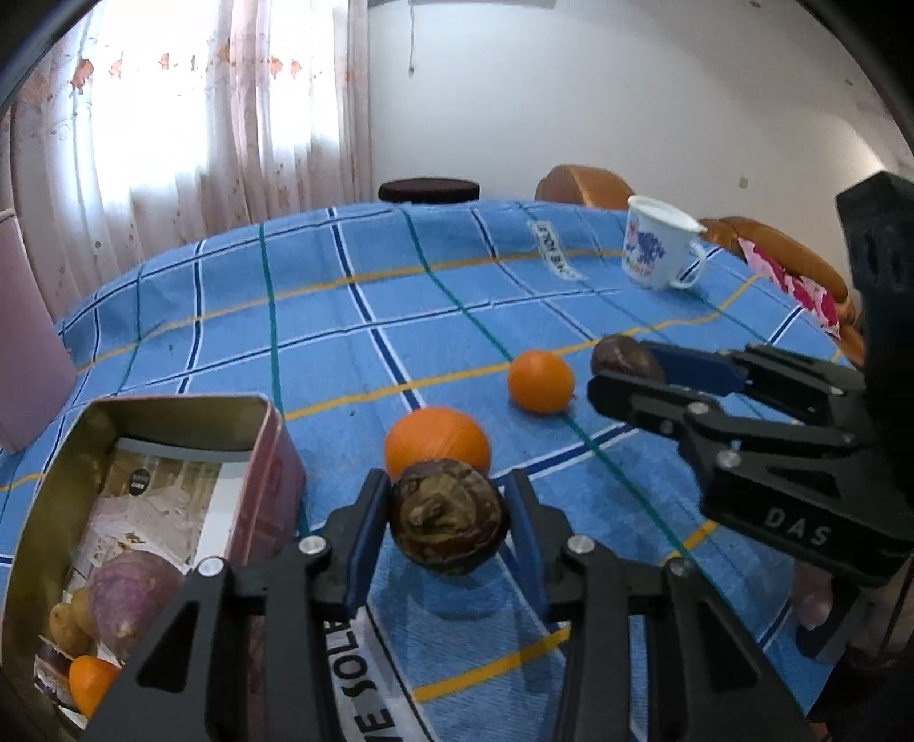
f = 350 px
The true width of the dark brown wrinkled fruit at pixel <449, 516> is 1.5 in.
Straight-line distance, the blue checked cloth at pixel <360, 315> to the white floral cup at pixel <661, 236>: 13.3 in.
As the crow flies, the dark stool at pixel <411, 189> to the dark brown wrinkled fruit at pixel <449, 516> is 80.0 in.
